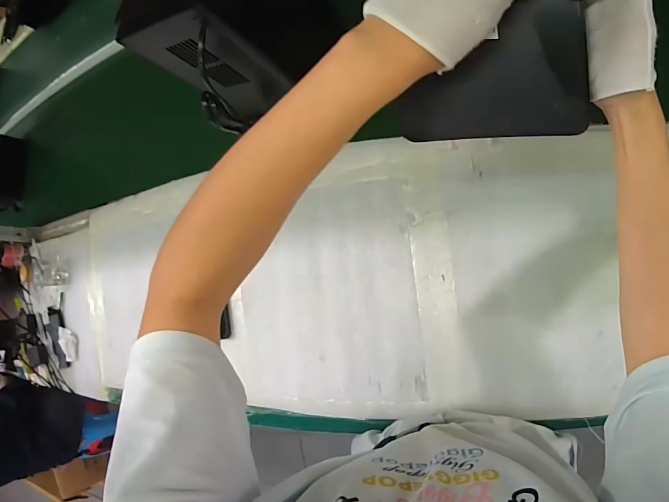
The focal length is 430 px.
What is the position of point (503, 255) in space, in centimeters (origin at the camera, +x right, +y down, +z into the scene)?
(22.3, 0.5, 53.9)

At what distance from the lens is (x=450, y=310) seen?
0.564 meters

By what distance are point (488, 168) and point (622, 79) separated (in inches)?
13.40

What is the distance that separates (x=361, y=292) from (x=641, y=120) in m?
0.447

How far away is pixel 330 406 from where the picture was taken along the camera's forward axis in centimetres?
62.4

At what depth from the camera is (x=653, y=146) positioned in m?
0.223

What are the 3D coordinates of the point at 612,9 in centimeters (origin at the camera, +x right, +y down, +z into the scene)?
(16.3, -15.9, 19.7)

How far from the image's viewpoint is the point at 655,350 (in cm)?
24.0

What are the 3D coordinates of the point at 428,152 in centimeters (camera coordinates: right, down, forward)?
(12.9, -14.0, 58.3)

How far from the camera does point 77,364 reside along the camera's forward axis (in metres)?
0.918

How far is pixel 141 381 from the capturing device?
8.96 inches

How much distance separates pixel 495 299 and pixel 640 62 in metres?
0.392

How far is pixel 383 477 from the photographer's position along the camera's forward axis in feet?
0.922

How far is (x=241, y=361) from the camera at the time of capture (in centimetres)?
69.6

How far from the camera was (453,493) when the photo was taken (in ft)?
0.844
